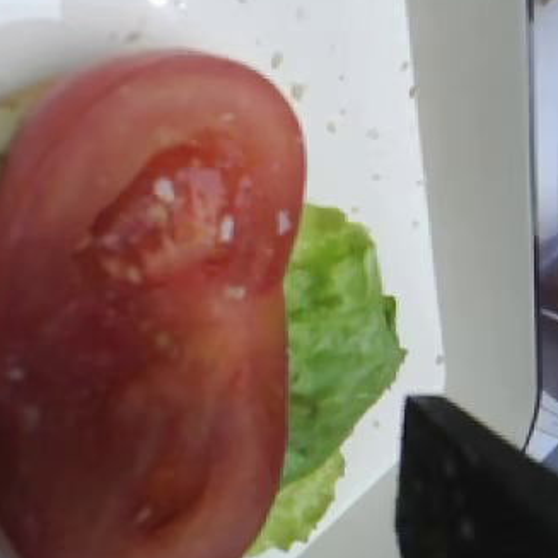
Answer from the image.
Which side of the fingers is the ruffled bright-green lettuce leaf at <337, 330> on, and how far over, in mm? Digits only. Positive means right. 32
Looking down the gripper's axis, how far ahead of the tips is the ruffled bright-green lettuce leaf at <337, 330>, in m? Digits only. 0.049
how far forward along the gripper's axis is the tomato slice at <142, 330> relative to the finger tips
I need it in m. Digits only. 0.016
